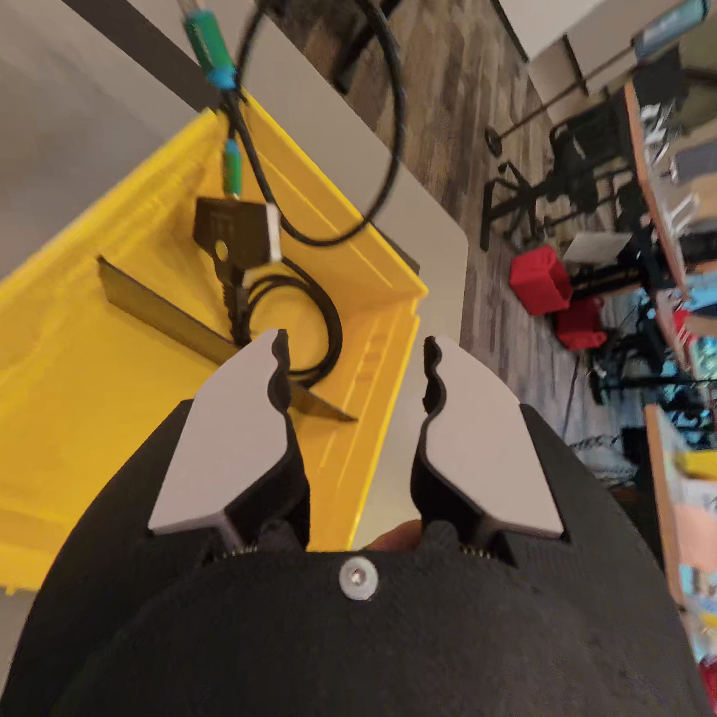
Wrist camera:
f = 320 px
Input: Not the pixel distance, the real one: how far is the yellow bin at (81,371) from the point at (167,503)? Tell me briefly.
Output: They're about 8.1 inches apart.
Input: Not the pixel distance, the real one: how far is the point at (448,658) from the switch at (235,233)? Tell me briefly.
Output: They're about 9.6 inches apart.
Input: Not the pixel distance, the real one: how far is the point at (612,235) from the point at (503,310)? Tell me briefly.
Output: They're about 56.6 inches apart.
Input: Not the pixel distance, the real one: how far is the point at (101,84) from the point at (603,15)? Tell me briefly.
Output: They're about 218.9 inches apart.
Input: How far off is the yellow bin at (81,371) from whoever took this picture? Tell me briefly.
Output: I'd estimate 8.2 inches.
Input: what is distance of the switch at (235,233) to the camera
Tell me briefly.
Output: It's 8.8 inches away.
Input: Distance from camera to the point at (603,15) minus distance to the point at (503,310): what is it? Tell me briefly.
Output: Around 48.9 inches deeper.
